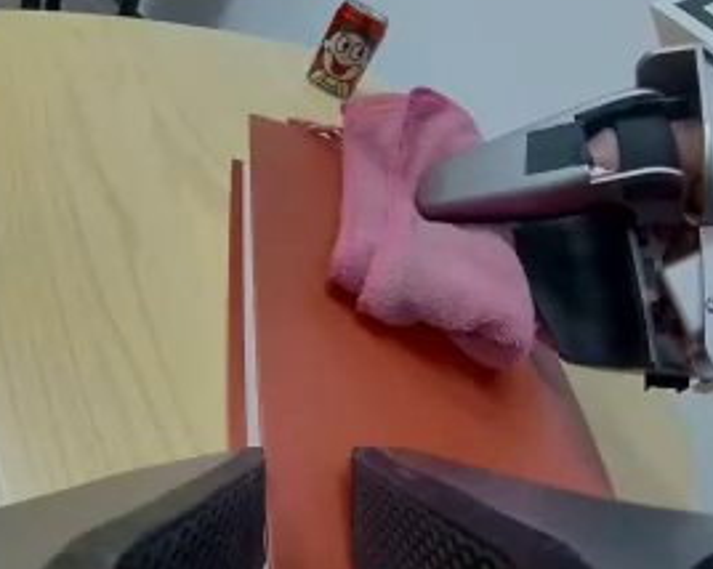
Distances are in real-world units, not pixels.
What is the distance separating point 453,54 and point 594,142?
3.186ft

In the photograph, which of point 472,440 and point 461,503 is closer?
point 461,503

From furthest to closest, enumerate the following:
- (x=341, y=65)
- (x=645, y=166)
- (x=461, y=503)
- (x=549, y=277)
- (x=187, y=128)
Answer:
(x=341, y=65) > (x=187, y=128) > (x=549, y=277) > (x=645, y=166) > (x=461, y=503)

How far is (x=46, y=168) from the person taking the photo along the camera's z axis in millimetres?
156

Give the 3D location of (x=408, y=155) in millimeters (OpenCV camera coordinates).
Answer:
(26, -62, 187)

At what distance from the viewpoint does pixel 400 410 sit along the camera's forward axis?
14.4 centimetres

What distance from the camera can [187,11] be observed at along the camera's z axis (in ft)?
4.825

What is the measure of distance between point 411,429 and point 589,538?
8.4cm

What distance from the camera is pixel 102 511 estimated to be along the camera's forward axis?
67 millimetres

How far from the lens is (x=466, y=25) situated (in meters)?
0.882

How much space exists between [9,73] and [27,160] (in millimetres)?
91

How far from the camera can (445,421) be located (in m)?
0.148

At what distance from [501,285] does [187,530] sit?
0.453 ft

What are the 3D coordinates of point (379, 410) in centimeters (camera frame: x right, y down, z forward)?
(0.9, 4.6, 14.4)

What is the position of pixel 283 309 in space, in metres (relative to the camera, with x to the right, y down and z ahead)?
(-0.029, 0.010, 0.157)

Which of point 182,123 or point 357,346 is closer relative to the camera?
point 357,346

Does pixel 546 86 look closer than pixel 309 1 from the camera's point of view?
Yes

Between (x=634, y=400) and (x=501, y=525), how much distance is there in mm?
322

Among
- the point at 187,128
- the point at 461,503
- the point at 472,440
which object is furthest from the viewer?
the point at 187,128

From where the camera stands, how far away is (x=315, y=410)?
0.139m

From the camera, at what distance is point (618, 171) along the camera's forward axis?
0.415 ft

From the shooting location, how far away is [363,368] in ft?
0.519

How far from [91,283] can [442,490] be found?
143mm
